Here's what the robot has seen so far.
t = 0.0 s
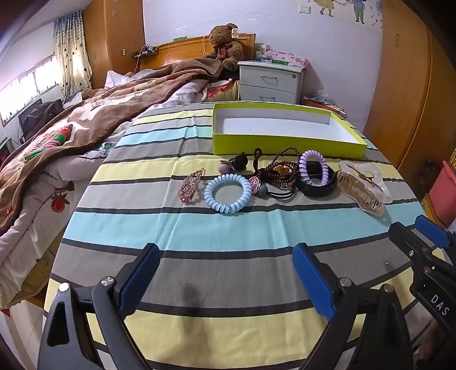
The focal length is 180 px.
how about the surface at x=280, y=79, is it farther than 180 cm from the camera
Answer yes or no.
no
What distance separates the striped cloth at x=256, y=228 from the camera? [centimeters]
about 16.7 cm
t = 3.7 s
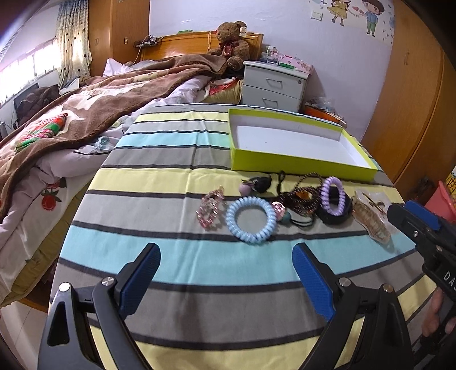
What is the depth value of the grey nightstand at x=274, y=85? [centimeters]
about 88.8 cm
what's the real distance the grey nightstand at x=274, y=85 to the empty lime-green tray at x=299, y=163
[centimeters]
about 93.3 cm
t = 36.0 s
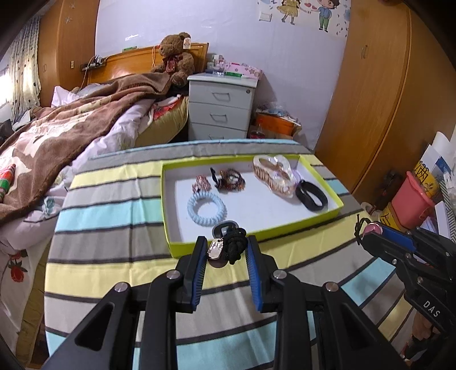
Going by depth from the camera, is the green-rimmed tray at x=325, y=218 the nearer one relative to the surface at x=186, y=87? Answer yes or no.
yes
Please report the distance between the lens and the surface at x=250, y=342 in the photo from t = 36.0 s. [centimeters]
about 13.2 cm
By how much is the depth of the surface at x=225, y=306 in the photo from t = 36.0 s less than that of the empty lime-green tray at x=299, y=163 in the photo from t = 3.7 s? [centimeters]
6.3 cm
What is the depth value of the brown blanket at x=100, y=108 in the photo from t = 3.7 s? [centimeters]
about 49.0 cm
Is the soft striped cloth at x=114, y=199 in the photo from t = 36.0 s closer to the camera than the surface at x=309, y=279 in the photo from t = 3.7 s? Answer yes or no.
no
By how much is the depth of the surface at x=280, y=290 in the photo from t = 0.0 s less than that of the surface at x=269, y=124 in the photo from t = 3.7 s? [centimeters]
20.6 cm
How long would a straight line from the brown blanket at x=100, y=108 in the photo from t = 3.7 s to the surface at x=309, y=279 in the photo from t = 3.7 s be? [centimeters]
about 77.7 cm
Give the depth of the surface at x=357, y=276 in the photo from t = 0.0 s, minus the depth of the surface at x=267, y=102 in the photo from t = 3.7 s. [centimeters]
-86.6 cm
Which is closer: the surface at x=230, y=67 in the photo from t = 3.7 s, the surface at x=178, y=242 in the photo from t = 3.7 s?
the surface at x=178, y=242 in the photo from t = 3.7 s
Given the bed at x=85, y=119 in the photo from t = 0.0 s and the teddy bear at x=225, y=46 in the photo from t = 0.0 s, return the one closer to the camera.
the bed
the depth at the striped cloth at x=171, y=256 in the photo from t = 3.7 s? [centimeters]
about 15.0 cm
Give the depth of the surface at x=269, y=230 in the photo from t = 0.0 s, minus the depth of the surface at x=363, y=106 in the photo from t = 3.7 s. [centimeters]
-80.5 cm
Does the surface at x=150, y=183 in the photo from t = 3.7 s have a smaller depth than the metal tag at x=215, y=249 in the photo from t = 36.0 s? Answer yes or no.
no
